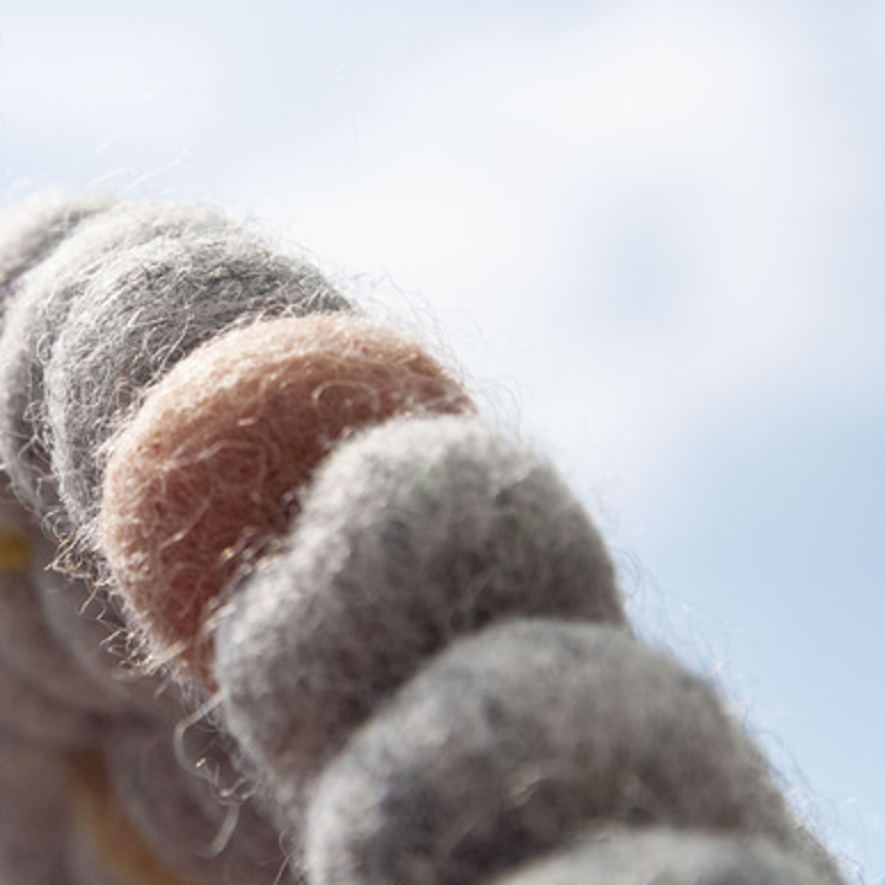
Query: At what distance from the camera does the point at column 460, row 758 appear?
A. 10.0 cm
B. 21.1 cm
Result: A
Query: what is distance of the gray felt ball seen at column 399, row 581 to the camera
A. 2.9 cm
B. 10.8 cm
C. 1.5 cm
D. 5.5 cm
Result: B
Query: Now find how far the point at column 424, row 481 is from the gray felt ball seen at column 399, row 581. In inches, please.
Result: 0.2 in
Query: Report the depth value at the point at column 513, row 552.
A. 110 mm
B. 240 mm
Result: A
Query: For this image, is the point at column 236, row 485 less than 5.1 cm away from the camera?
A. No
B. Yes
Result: A
